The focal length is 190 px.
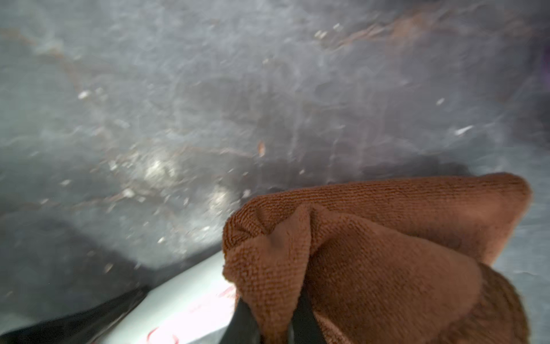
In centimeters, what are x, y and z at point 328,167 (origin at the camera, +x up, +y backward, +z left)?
(0.0, -10.1, -3.0)

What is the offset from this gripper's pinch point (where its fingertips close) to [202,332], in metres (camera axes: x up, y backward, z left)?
(-0.033, -0.011, 0.038)

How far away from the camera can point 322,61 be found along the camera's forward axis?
0.086m

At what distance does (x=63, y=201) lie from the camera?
0.345 feet

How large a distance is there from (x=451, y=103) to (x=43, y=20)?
0.184m

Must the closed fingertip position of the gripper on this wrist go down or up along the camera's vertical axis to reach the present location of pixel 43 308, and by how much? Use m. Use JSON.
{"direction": "down", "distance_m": 0.037}

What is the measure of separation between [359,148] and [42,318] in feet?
0.751

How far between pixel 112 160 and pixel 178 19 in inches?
2.81

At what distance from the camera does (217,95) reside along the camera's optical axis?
9.0 cm

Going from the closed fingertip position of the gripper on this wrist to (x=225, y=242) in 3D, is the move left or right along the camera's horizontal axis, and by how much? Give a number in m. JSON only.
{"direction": "left", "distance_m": 0.020}

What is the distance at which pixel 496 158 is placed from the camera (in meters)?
0.100

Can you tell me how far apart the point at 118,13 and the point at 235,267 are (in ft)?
0.346

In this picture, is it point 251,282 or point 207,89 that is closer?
point 251,282

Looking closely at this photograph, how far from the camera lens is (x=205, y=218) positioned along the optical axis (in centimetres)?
10.9

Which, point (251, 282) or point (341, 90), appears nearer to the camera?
point (251, 282)

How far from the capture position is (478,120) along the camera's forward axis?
0.309 feet

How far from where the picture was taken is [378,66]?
0.087 metres

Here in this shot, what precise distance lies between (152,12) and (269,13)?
4.8 centimetres

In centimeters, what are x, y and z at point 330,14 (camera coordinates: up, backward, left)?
(6.0, -8.1, -2.5)

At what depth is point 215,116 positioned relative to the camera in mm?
92

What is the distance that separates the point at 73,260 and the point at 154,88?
0.113m

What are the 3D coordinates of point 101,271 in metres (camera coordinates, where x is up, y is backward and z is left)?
(-0.060, -0.120, 0.105)

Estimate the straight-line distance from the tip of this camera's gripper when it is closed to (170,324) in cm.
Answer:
6.0

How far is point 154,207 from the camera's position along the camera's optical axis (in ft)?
0.349
